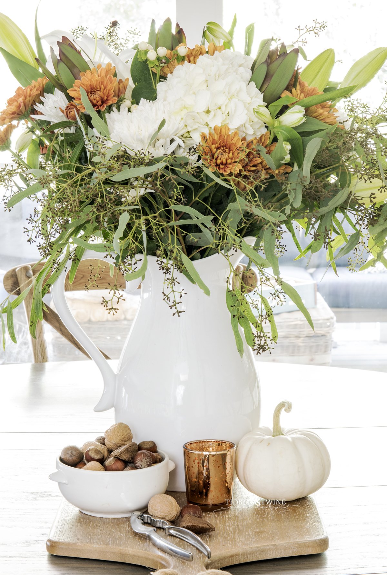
Q: The white mini pumpkin seen at [282, 461] from the pile of nuts seen at [113, 452], distance?
A: 20.6 cm.
Q: Estimate the distance between the camera and the pile of nuts seen at [113, 452].
A: 103.0 cm.
Q: Find out if the point at [183, 351] is farther than 200 cm from the camera
A: No.
Q: what depth is the white ceramic pitcher seen at [177, 364] at
A: 109.5 cm.
Q: what is distance of the white ceramic bowl seen at [112, 488] to the camera
A: 100.3 cm.
Q: How far away from the viewer does the white mini pumpkin seen at [282, 461] sit?
A: 104.8 cm.
